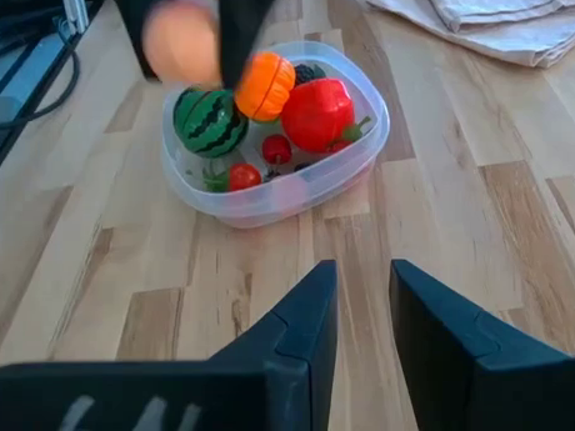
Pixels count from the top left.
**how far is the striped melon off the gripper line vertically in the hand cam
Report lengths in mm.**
Up 11 millimetres.

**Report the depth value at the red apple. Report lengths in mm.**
Roughly 293 millimetres.

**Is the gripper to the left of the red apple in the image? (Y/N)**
N.

